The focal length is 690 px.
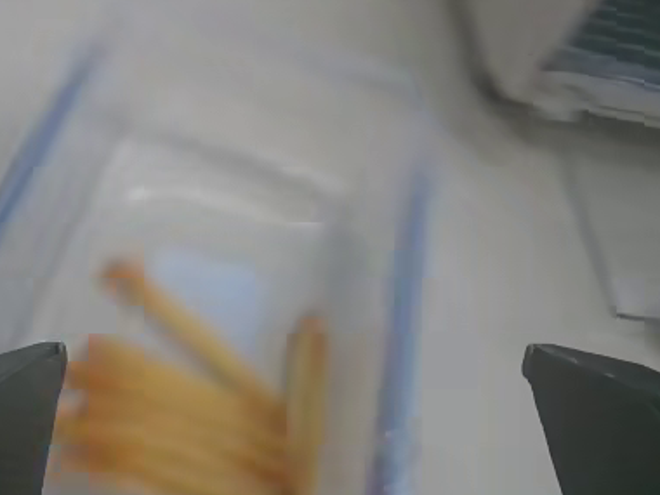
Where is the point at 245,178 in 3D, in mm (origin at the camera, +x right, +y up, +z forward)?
(-35, 28, 285)

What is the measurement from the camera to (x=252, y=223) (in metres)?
0.27

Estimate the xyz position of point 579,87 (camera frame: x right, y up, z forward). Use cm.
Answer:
(11.4, 7.3, 33.7)

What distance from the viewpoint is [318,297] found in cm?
25.8

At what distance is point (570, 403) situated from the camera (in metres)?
0.09

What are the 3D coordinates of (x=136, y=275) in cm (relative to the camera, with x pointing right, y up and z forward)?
(-6.9, -1.0, 24.0)

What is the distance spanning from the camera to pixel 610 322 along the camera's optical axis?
30.4 centimetres

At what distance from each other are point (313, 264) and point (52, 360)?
178 mm

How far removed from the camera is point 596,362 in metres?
0.09

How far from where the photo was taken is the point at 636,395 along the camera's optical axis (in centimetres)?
7.9

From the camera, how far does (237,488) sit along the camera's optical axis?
0.20 metres

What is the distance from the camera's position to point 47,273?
0.23 metres

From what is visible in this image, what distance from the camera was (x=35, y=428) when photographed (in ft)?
0.28

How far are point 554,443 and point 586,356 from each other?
0.01 m

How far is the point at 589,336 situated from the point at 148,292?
0.18m
